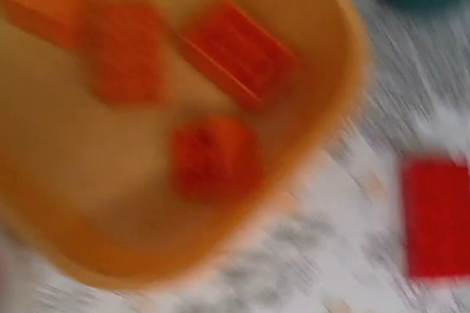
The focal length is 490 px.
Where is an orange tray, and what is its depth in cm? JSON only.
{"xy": [1, 104], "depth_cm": 24.4}
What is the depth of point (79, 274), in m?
0.177
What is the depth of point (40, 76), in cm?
24.8
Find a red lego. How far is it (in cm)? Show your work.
Pixel: (435, 184)
Edges: (436, 156), (443, 276)
Size in pixels = √((443 − 436)² + (276 − 156)²) = 120 px
Real size ≈ 6.0 cm
Depth = focal length × real size ÷ size in pixels = 490 × 6.0 ÷ 120 = 24.5 cm
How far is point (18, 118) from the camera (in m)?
0.243
